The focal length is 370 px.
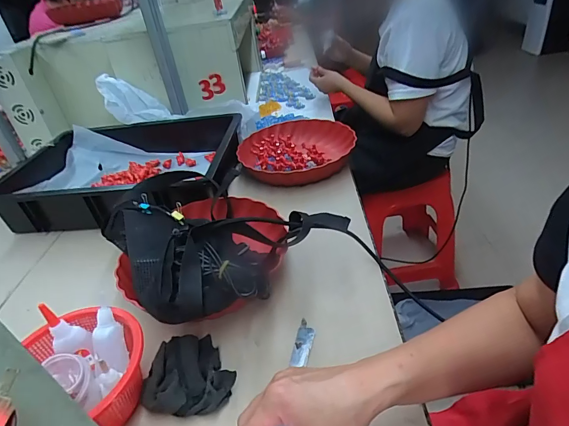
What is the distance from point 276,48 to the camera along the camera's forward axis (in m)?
1.52

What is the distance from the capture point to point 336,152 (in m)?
0.82

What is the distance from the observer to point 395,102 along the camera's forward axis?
0.90 m

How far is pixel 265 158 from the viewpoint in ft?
2.44

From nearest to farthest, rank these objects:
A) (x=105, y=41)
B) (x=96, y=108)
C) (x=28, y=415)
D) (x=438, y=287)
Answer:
1. (x=28, y=415)
2. (x=105, y=41)
3. (x=96, y=108)
4. (x=438, y=287)

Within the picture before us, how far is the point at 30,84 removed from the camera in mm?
878

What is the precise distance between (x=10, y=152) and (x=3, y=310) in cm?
59.3

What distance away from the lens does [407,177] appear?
1.05m

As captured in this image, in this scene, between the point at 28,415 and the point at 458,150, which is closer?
the point at 28,415

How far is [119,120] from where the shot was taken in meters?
0.84

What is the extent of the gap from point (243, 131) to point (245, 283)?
51.4 centimetres

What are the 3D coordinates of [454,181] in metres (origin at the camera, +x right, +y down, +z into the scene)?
(0.510, -0.096, 1.115)

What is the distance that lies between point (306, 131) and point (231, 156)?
0.604 feet

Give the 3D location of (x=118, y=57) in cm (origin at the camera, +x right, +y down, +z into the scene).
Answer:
(-37.9, -35.4, 84.7)

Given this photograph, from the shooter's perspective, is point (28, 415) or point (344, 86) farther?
point (344, 86)

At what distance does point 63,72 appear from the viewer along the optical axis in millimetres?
901

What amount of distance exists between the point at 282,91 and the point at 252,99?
98mm

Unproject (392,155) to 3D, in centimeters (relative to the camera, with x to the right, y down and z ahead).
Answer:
(28.6, -15.2, 98.7)

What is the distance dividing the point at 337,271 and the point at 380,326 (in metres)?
0.09

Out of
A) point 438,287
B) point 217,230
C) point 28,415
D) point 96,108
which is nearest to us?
point 28,415

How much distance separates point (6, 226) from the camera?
72.1 centimetres

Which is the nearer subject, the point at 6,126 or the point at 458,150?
the point at 6,126

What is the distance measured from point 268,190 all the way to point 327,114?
0.42 m
